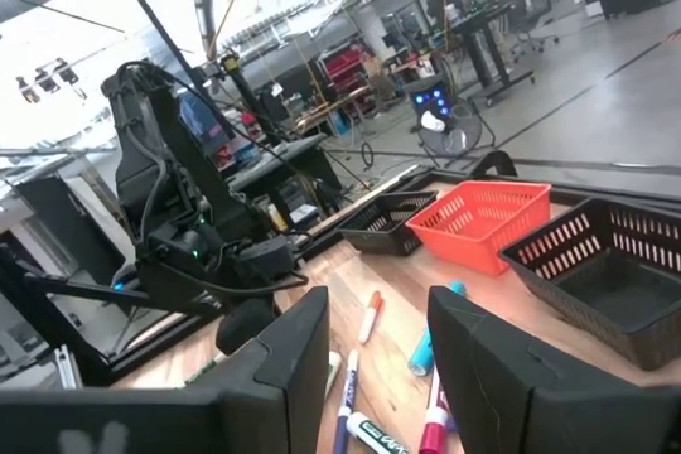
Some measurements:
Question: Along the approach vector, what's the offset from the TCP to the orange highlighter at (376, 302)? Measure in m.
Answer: 0.347 metres.

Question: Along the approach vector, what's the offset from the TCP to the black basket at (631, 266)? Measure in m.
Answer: 0.225 metres.

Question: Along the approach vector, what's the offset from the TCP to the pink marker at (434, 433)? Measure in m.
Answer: 0.127 metres.

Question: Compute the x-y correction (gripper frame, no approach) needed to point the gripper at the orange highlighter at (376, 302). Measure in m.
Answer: 0.034 metres right, 0.208 metres down.

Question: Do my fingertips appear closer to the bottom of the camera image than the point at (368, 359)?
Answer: No.

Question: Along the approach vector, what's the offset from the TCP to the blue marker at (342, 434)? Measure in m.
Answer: 0.163 metres.

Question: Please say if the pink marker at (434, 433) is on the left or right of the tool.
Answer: Right.

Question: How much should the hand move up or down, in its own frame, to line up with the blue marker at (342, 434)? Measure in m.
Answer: 0.226 metres down.

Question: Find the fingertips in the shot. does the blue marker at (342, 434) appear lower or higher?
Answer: Lower.

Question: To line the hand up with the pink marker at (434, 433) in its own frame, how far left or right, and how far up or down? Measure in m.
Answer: 0.058 metres right, 0.186 metres down.

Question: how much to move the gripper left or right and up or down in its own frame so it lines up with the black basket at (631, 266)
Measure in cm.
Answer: 24.5 centimetres right, 10.1 centimetres down.

